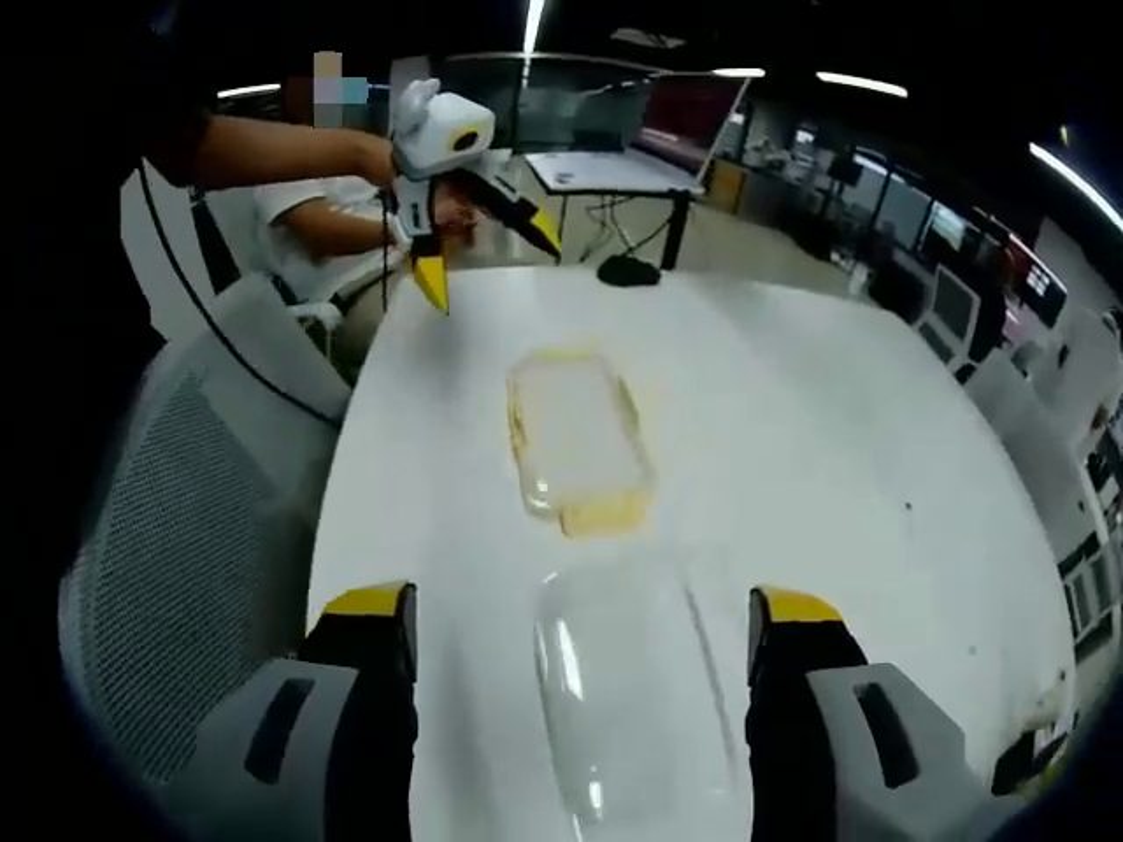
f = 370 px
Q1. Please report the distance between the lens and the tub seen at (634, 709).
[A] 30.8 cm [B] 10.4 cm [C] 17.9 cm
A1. [C] 17.9 cm

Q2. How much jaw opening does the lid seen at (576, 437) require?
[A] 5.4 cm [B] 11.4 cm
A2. [B] 11.4 cm

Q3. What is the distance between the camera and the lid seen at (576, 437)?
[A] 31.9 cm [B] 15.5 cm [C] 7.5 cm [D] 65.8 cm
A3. [A] 31.9 cm

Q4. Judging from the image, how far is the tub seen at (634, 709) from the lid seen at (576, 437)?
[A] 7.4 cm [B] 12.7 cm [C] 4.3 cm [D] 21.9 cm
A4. [D] 21.9 cm

